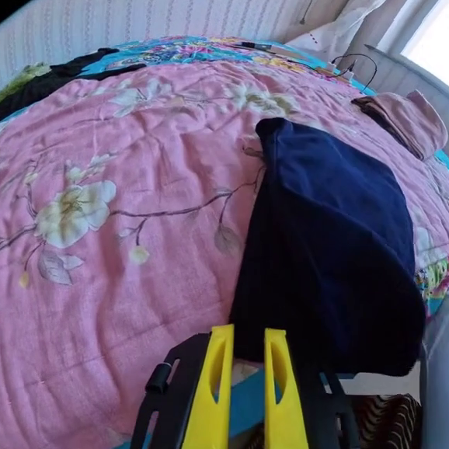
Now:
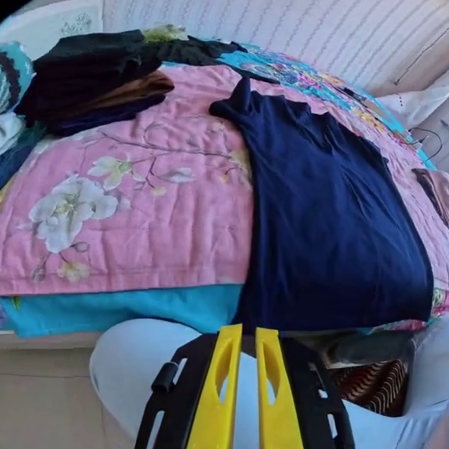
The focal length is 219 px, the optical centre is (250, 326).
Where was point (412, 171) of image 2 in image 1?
[353, 103]
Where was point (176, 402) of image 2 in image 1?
on the gripper
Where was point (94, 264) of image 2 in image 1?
out of view
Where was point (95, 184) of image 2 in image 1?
out of view
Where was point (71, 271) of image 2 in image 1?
out of view
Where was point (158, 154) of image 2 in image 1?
out of view
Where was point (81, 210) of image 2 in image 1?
out of view
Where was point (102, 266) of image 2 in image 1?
out of view
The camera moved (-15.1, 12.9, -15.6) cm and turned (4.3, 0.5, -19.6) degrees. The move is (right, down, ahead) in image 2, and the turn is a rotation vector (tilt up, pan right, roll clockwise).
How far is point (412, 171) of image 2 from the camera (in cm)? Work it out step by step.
Same point in image 1: (353, 103)
Lens distortion: too large to triangulate
Estimated depth ~ 66.1 cm
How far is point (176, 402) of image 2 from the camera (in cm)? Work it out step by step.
Same point in image 1: it moves with the camera, so can't triangulate
Estimated depth ~ 7.6 cm
